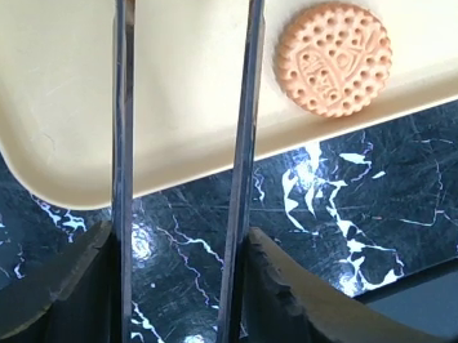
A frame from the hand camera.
Question: Is the round dotted cookie narrow enough for the robot's fingers, which open to 30 millimeters?
Answer: no

Question: The round dotted cookie is the target. Which way does the tray seen at [4, 14] have to move in the image to reach it, right or left?
Answer: right

